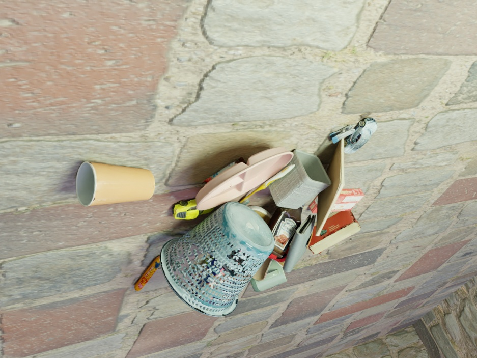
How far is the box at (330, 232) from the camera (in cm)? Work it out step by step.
Endpoints: (307, 247), (356, 220)
True span ~ 16.9 cm
Apparent span = sqrt((356 - 307)**2 + (247 - 220)**2) = 56 px
Focal length ~ 470 px
Depth = focal length * true span / apparent span = 470 * 16.9 / 56 = 141.8 cm
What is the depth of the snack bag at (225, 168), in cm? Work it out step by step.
Endpoints: (202, 182), (244, 159)
True span ~ 10.3 cm
Apparent span = sqrt((244 - 202)**2 + (182 - 159)**2) = 48 px
Depth = focal length * true span / apparent span = 470 * 10.3 / 48 = 100.9 cm
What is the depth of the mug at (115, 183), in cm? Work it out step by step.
Endpoints: (75, 182), (154, 190)
True span ~ 14.4 cm
Apparent span = sqrt((154 - 75)**2 + (190 - 182)**2) = 79 px
Depth = focal length * true span / apparent span = 470 * 14.4 / 79 = 85.7 cm
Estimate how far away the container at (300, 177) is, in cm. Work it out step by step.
Endpoints: (273, 201), (321, 161)
True span ~ 14.2 cm
Apparent span = sqrt((321 - 273)**2 + (201 - 161)**2) = 62 px
Depth = focal length * true span / apparent span = 470 * 14.2 / 62 = 107.6 cm
